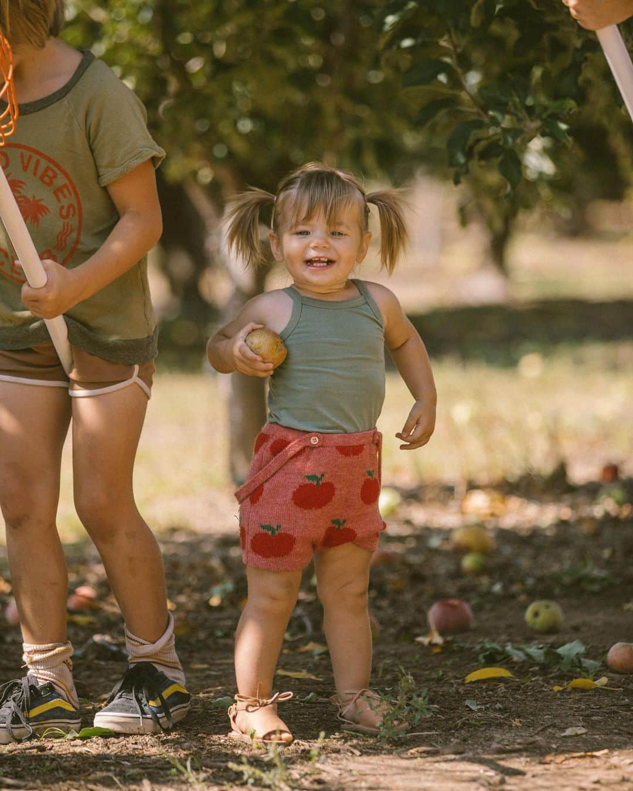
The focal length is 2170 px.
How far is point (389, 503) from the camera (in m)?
11.52
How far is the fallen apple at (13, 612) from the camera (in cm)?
784.0
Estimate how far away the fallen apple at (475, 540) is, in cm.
989.8
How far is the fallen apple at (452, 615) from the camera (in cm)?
735.5
